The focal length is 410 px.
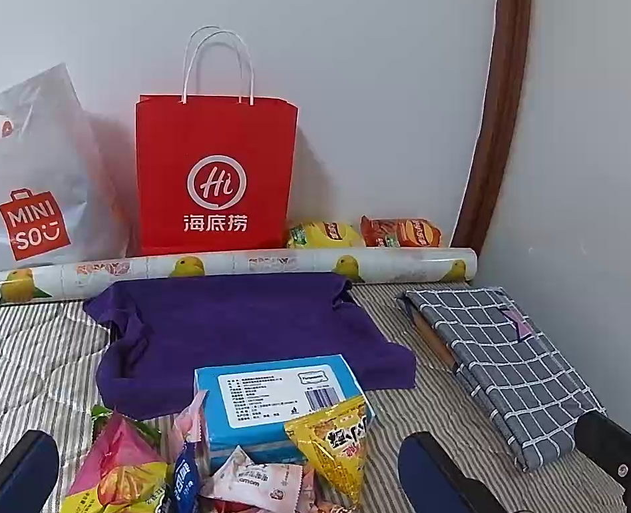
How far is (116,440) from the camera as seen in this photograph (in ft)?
0.884

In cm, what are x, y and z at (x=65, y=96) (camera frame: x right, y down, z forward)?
(-30.5, -22.1, 42.9)

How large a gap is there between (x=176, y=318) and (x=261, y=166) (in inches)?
9.83

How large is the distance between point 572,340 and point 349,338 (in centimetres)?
47.3

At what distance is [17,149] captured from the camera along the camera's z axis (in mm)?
397

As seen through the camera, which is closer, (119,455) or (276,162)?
(119,455)

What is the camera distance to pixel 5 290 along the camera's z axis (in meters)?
0.446

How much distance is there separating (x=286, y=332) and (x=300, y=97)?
0.403 metres

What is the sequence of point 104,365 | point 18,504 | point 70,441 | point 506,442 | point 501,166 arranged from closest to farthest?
point 18,504 < point 70,441 < point 104,365 < point 506,442 < point 501,166

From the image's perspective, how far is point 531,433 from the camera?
0.406 m

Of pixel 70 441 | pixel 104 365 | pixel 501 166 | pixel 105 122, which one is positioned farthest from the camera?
pixel 501 166

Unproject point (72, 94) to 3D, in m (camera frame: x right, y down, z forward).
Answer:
(-0.309, -0.232, 0.449)

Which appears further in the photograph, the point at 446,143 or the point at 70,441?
the point at 446,143

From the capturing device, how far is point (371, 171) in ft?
2.611

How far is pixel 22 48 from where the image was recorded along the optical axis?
457 mm

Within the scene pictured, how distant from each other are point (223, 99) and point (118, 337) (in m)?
0.362

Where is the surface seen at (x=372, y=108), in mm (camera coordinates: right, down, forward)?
(115, -277, 733)

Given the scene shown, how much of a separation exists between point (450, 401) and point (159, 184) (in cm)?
48.9

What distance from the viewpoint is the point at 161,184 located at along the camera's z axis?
1.789ft

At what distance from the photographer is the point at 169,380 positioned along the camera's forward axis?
374mm

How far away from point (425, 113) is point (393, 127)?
3.24 inches

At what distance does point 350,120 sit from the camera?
730mm
